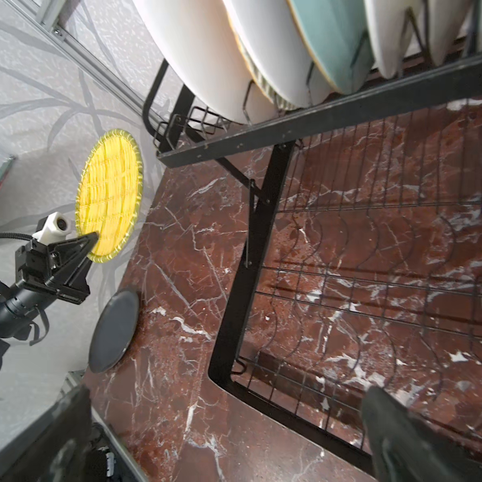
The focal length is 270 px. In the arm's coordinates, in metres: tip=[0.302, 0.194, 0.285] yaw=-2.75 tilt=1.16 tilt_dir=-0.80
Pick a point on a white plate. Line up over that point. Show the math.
White plate: pixel (189, 27)
Spot straight below the gripper: (405, 416)
Offset right in the image ≈ 0.007 m, after correcting for the viewing angle (in raw pixels, the point is left of the landing spot)
Offset up in the image ≈ 0.172 m
Image right, in the arm's axes = (cos(yaw), sin(yaw)) = (cos(-2.75), sin(-2.75)) = (-0.924, -0.382)
Image up, in the arm's axes = (-sin(yaw), cos(yaw)) = (0.382, -0.924)
Move = offset right × image right + offset up × image up = 0.007 × (-0.924, -0.382) + 0.172 × (0.382, -0.924) = (0.059, -0.162) m
Target = tip + move = (0.302, 0.194) + (0.059, -0.162) = (0.361, 0.032) m
Length of the move = √(0.059² + (-0.162)²) = 0.172 m
Lined up before moving (within 0.02 m)? 0.172 ≥ 0.02, so no
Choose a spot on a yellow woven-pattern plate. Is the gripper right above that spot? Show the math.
Yellow woven-pattern plate: pixel (109, 196)
Spot straight below the gripper: (405, 416)
Offset right in the image ≈ -0.262 m
Offset up in the image ≈ 0.256 m
Image right, in the arm's axes = (cos(yaw), sin(yaw)) = (cos(-2.75), sin(-2.75)) = (-0.924, -0.382)
Image up, in the arm's axes = (-sin(yaw), cos(yaw)) = (0.382, -0.924)
Move = offset right × image right + offset up × image up = -0.262 × (-0.924, -0.382) + 0.256 × (0.382, -0.924) = (0.340, -0.136) m
Target = tip + move = (0.302, 0.194) + (0.340, -0.136) = (0.642, 0.058) m
Length of the move = √(0.340² + (-0.136)²) = 0.366 m
Lined up (within 0.02 m)? 0.366 ≥ 0.02, so no
